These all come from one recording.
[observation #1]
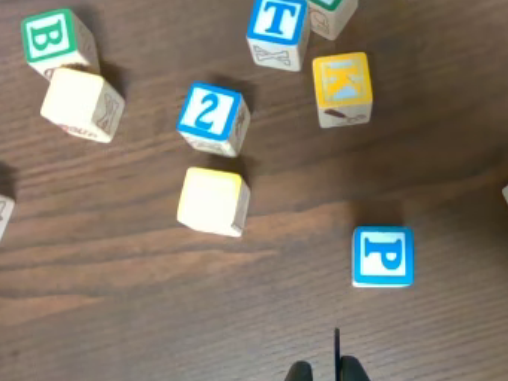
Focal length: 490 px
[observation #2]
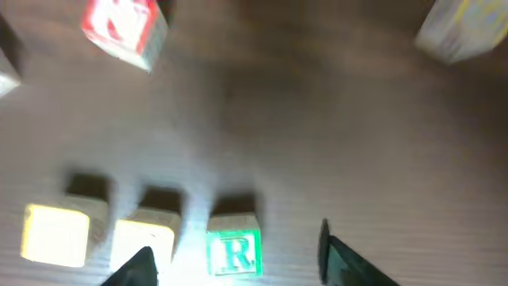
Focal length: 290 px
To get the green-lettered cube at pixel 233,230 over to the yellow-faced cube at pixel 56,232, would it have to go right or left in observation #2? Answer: Left
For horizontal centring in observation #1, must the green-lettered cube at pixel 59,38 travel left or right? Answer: Right
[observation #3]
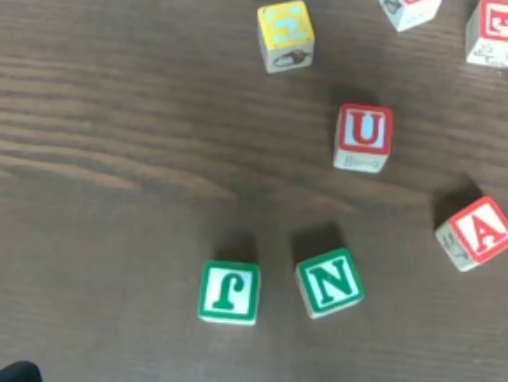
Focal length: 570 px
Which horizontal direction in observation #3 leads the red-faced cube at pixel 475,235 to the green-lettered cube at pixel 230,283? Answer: Left
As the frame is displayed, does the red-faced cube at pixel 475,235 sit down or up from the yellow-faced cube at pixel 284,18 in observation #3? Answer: Down
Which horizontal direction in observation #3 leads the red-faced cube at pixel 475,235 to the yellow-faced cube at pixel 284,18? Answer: Left
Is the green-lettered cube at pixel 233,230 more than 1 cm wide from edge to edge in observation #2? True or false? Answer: True
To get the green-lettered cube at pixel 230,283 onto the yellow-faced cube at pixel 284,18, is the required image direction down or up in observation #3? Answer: Up
